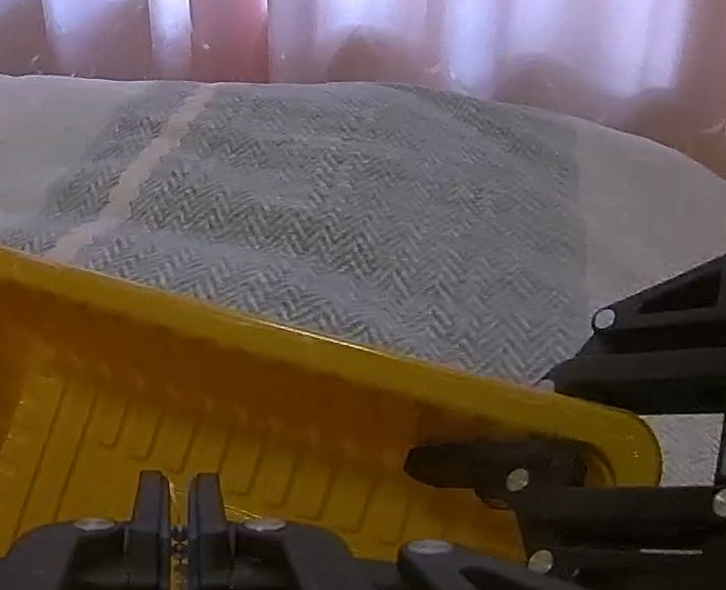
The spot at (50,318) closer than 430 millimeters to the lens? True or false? True
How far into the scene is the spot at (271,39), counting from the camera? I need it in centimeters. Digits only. 116.0
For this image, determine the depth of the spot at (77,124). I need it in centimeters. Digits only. 58.6
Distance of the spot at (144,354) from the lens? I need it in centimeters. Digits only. 25.3
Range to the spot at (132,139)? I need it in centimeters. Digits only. 56.6
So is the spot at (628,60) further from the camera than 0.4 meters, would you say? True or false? True
